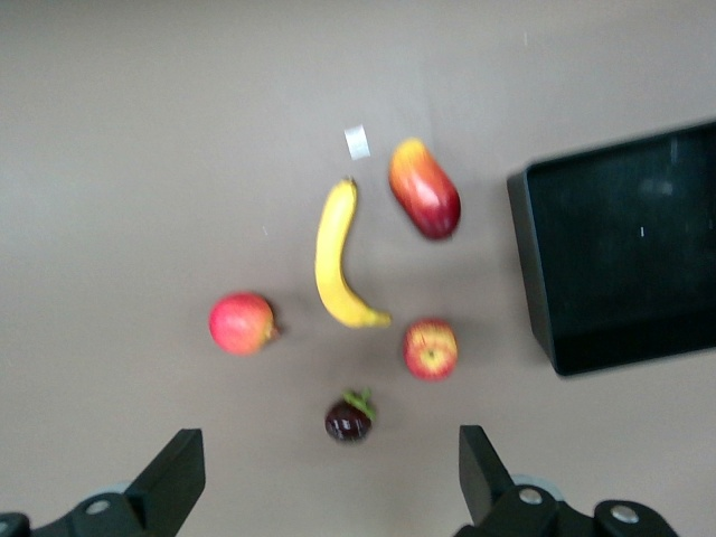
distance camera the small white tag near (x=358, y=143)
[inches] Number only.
21.0
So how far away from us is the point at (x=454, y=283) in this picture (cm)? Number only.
56.0
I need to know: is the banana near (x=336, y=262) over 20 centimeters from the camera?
Yes
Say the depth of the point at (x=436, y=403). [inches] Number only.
23.4
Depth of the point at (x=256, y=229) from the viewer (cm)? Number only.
56.0
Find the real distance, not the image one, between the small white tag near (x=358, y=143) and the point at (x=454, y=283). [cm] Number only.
21.4
